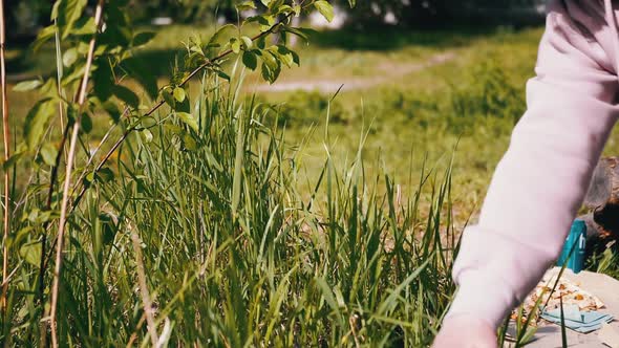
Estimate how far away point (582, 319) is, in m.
2.611
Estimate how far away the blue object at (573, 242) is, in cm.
330.1
